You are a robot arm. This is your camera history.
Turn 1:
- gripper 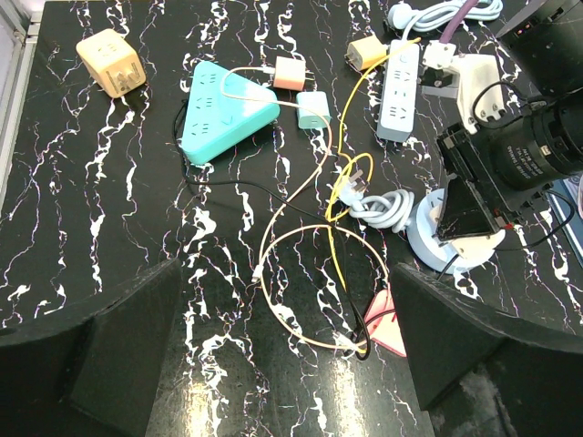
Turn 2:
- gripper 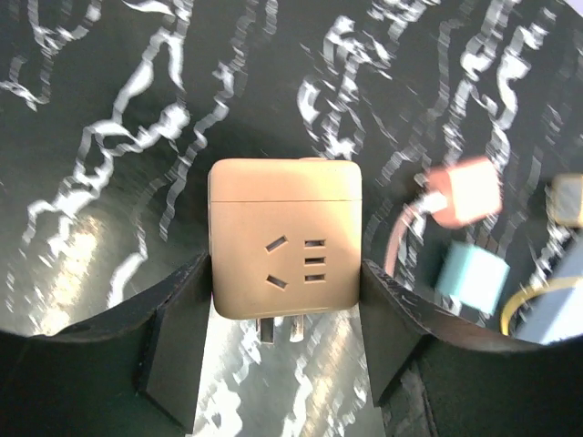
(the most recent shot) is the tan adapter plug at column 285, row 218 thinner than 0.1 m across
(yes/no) Yes.
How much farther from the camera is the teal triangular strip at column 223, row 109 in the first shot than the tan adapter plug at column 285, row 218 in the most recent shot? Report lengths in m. 0.323 m.
